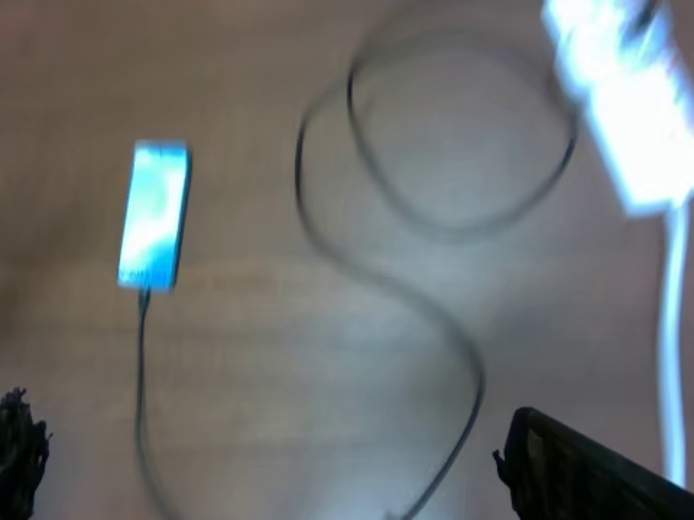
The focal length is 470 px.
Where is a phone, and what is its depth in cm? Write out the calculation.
Location: (161, 171)
Edge pixels: (145, 288), (165, 142)
Apparent size = sqrt((165 - 145)^2 + (288 - 142)^2) = 147 px
Real size: about 17.2 cm
Distance from the camera = focal length * real size / apparent size = 470 * 17.2 / 147 = 55.0 cm
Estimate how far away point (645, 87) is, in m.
0.377
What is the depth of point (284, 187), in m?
0.497
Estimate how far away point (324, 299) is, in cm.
47.2
